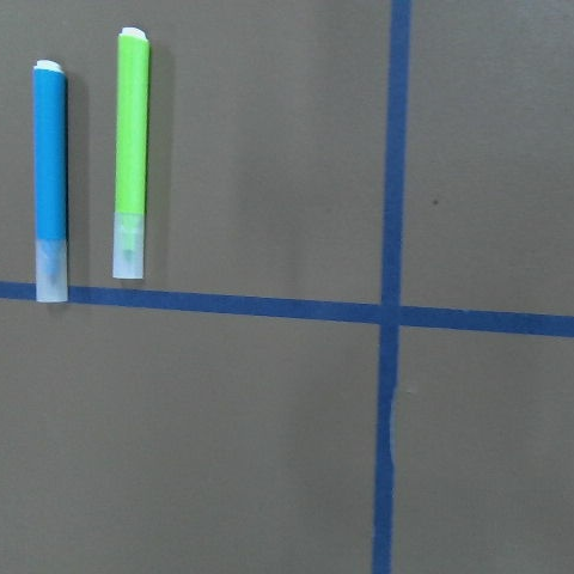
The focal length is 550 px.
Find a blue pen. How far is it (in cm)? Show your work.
Location: (48, 74)
Edge pixels: (48, 60), (52, 301)
Span in pixels = √((52 - 48)² + (301 - 60)²) = 241 px
True span ≈ 13.4 cm
Distance = focal length · true span / span in pixels = 550 · 13.4 / 241 = 30.6 cm
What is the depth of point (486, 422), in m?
0.273
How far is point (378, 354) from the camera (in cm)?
28.3
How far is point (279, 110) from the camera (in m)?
0.289
